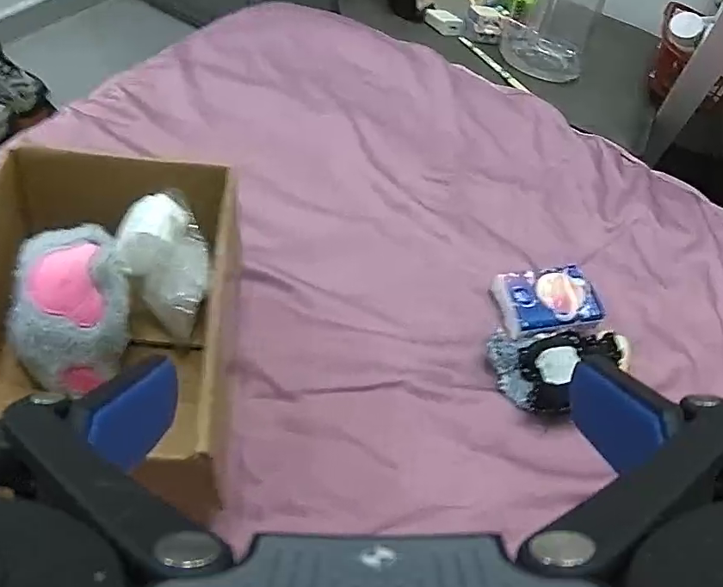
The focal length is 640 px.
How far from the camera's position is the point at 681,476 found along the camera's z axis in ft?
0.242

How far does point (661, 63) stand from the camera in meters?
0.781

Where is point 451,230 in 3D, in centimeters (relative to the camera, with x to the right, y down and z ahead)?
(7.3, -5.1, 51.7)

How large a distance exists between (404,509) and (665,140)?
2.362 ft

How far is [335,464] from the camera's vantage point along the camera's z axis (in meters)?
0.370

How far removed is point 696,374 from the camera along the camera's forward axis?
44.8 centimetres

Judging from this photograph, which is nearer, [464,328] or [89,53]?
[464,328]

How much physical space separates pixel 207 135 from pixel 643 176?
43.3cm

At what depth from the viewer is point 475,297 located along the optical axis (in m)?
0.477

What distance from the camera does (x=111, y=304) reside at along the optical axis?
341mm

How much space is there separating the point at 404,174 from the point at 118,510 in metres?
0.505

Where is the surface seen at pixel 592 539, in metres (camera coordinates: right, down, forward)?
(0.025, 0.028, 0.064)

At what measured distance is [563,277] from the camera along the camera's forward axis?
474mm

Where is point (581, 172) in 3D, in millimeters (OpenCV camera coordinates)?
(215, -115, 591)

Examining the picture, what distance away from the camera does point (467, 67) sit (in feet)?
2.497

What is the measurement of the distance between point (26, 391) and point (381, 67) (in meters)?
0.483

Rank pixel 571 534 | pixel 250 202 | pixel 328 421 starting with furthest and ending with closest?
pixel 250 202 > pixel 328 421 > pixel 571 534

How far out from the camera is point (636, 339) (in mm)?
468

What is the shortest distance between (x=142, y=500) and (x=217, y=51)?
2.068 feet

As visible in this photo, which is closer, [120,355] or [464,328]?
[120,355]

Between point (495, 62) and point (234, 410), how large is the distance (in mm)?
582

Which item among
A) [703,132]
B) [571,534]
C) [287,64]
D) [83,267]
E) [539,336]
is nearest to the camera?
[571,534]

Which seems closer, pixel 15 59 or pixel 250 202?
pixel 250 202
